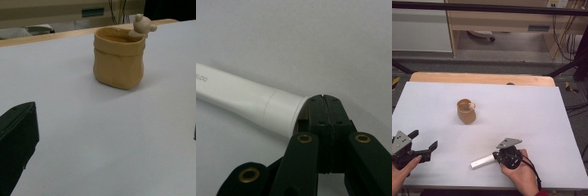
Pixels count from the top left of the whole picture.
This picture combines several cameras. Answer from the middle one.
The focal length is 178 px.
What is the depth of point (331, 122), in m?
0.078
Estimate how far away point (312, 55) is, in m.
0.134
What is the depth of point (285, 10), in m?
0.156
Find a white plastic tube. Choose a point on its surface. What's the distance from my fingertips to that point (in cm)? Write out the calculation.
Where the fingertips would meet: pixel (320, 111), depth ≈ 11.2 cm
White plastic tube: pixel (238, 98), depth ≈ 9.9 cm
Forward = object depth − fingertip depth = 9.9 − 11.2 = -1.3 cm
Right of the fingertips ≈ -4.7 cm
Down from the fingertips ≈ -0.8 cm
Total distance = √(forward² + right² + down²) = √((-1.3)² + (-4.7)² + (-0.8)²) = 4.9 cm
